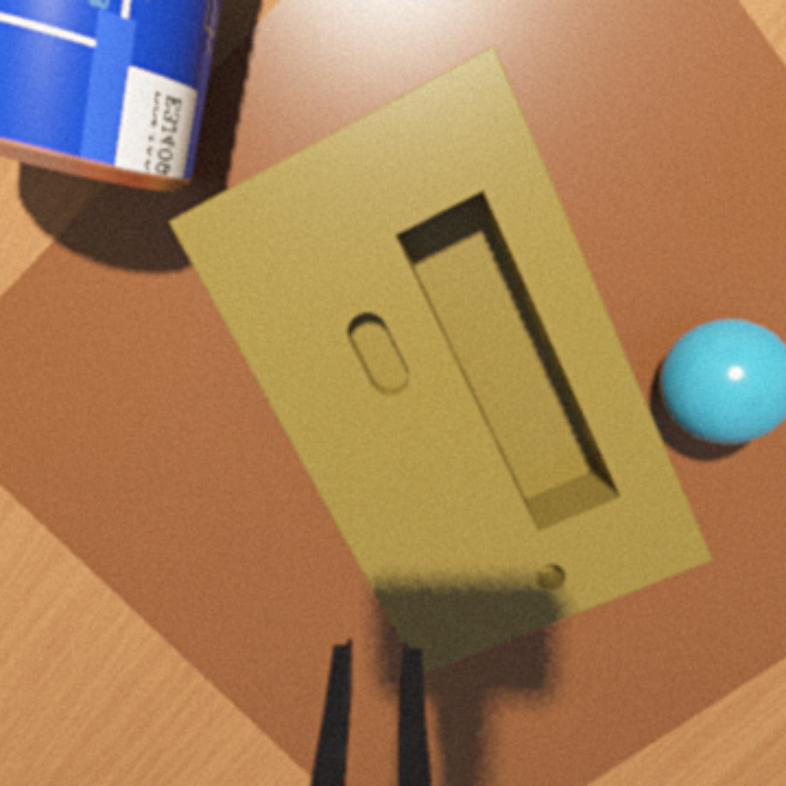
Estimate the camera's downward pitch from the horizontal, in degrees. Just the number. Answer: 75
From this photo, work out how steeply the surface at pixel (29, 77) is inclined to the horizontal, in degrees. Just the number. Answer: 8
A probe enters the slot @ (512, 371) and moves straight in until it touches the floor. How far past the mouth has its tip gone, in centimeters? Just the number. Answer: 2.8
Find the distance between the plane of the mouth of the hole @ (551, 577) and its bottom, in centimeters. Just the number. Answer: 1.3
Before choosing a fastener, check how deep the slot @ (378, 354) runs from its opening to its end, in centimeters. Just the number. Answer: 1.0
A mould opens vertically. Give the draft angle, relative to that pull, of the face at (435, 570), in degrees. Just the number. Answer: 90
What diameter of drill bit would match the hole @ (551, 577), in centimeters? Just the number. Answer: 1.0
